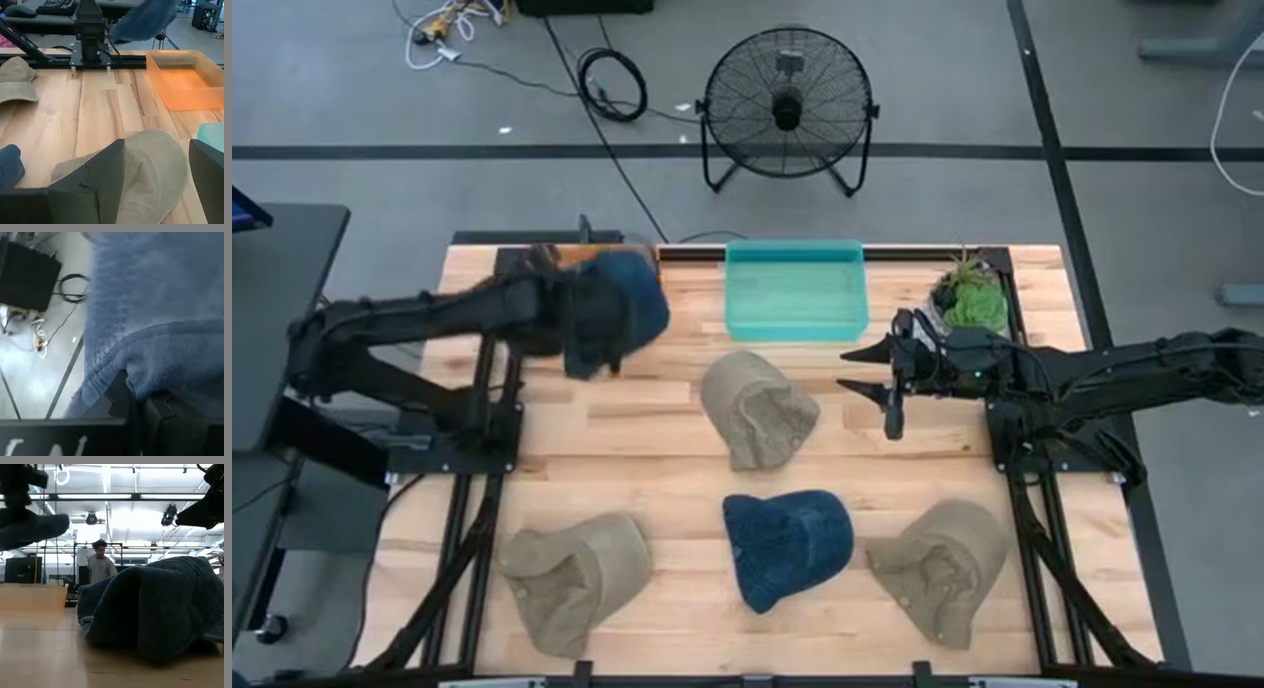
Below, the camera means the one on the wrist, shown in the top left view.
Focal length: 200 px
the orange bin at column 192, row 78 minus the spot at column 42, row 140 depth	21.7 cm
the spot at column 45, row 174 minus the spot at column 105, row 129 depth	-8.3 cm
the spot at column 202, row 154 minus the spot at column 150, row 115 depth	-37.7 cm
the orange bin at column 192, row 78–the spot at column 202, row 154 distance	58.7 cm
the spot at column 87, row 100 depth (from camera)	50.7 cm
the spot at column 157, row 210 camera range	24.1 cm
